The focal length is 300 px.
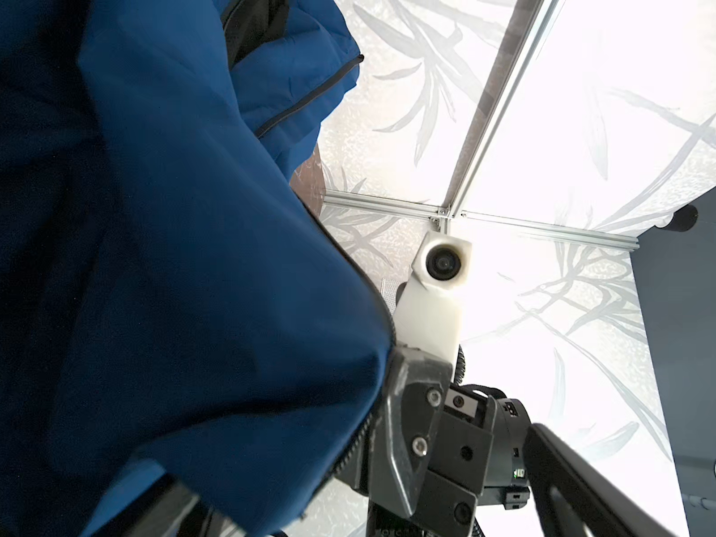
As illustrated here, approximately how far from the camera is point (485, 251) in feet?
2.877

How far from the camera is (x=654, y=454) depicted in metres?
0.662

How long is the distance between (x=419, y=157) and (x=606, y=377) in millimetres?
716

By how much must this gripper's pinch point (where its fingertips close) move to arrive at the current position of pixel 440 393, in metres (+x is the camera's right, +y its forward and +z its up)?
(0.034, 0.050, -0.006)

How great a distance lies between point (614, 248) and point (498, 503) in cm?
96.5

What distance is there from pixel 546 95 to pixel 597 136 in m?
0.161

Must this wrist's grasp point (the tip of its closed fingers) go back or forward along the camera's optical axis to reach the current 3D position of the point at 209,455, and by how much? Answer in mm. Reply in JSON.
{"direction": "back", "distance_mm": 20}

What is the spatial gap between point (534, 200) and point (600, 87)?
1.034ft

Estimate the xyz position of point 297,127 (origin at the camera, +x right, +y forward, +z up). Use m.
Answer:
(-0.058, 0.300, 0.129)

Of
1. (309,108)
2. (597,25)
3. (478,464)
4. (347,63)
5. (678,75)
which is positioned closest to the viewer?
(478,464)

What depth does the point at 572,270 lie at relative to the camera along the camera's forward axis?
844 mm

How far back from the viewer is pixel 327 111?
34.9cm

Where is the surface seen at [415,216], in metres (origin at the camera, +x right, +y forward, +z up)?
(0.179, 0.910, 0.149)

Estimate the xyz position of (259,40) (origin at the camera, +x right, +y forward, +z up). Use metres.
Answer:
(-0.099, 0.315, 0.217)

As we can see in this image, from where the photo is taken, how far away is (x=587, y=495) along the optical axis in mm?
62

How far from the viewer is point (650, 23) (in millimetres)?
426

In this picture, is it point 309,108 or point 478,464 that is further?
point 309,108

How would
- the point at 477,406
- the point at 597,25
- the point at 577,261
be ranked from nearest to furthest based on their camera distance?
1. the point at 477,406
2. the point at 597,25
3. the point at 577,261

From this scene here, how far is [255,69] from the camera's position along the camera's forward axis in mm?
291

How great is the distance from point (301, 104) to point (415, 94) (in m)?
0.394

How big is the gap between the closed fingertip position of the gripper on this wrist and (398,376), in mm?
19

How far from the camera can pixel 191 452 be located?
2.96 inches

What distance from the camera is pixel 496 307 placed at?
0.811 m

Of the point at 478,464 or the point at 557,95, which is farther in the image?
the point at 557,95

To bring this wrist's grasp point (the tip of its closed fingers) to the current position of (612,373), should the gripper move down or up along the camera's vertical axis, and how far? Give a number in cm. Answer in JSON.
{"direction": "down", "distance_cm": 20.5}

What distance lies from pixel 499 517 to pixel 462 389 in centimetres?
68.6

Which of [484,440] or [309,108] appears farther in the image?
[309,108]
